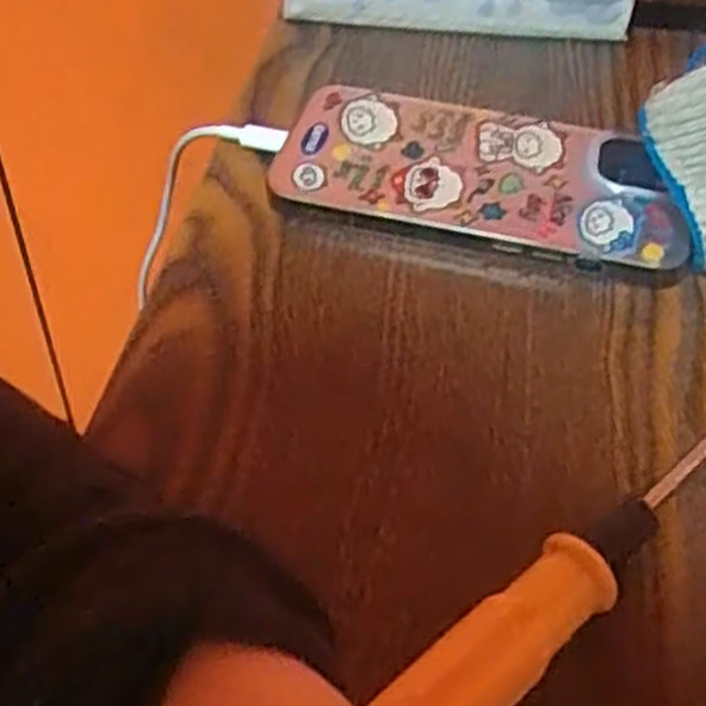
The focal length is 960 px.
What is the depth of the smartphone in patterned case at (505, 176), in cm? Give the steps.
Opposite edges: (275, 154), (689, 233)
Actual span: about 14.8 cm
Apparent span = sqrt((689 - 275)^2 + (233 - 154)^2) = 421 px
Distance from the camera = focal length * actual span / apparent span = 960 * 14.8 / 421 = 33.7 cm
